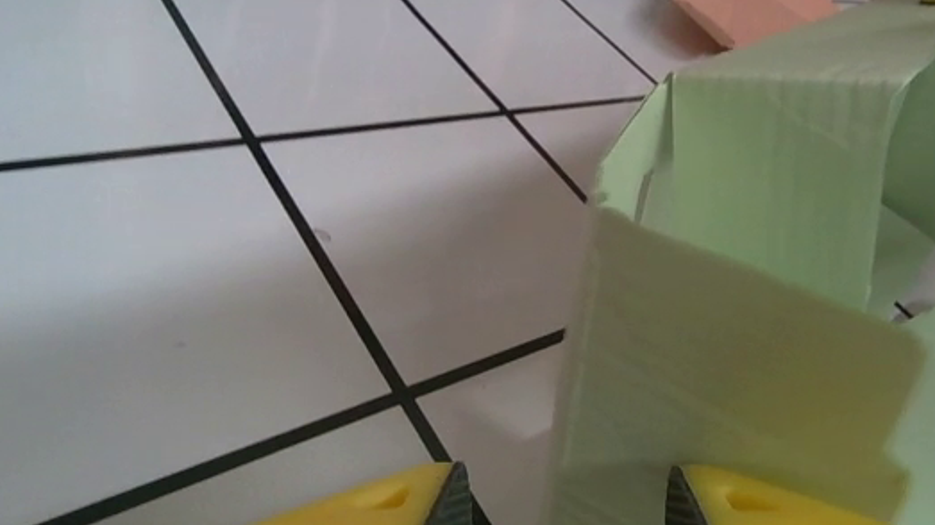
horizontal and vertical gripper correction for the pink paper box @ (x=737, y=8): Right: 4 inches / up: 0 inches
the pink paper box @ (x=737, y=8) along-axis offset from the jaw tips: 16 inches
